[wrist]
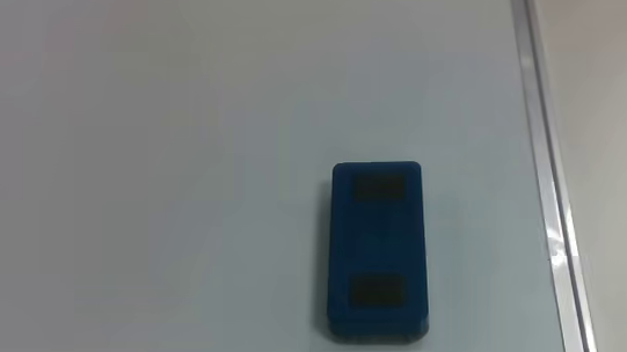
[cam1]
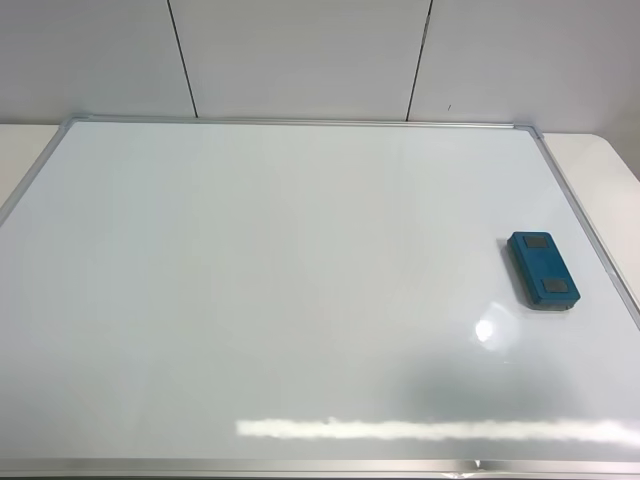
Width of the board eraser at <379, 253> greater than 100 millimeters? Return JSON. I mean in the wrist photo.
{"estimate": false}
